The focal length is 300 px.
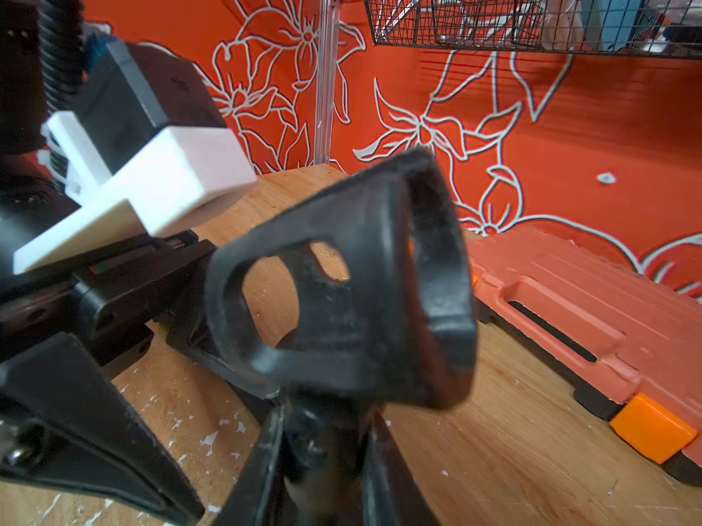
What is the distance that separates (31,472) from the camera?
0.099 m

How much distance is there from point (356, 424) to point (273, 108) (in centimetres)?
79.9

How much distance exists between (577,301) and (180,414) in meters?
0.394

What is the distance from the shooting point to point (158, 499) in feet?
0.330

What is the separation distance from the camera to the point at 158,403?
23.8 cm

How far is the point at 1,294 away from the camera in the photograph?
0.292 feet

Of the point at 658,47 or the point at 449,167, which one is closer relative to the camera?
the point at 658,47

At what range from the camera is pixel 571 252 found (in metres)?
0.416

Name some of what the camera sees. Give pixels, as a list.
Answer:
- black microphone clip (368,282)

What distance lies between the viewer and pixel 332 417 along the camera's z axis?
0.065 m

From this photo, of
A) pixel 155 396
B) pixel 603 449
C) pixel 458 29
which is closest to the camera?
pixel 155 396

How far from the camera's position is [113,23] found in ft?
1.520

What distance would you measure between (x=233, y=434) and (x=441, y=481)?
0.160 meters

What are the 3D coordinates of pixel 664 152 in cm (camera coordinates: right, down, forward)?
(39.4, -13.1, 40.8)

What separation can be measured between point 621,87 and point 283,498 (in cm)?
57.3

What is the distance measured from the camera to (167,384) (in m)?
0.252

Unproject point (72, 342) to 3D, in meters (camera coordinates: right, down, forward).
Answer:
(-0.096, 0.025, 0.093)

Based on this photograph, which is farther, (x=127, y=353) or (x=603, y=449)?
(x=603, y=449)
